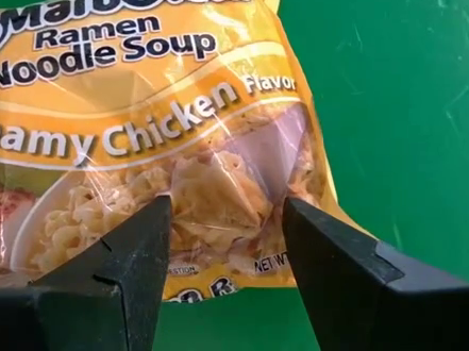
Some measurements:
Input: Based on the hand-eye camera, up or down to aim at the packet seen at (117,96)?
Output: Up.
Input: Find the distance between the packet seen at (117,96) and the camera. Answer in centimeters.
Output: 9.9 cm.
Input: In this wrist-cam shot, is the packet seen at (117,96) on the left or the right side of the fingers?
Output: Left.
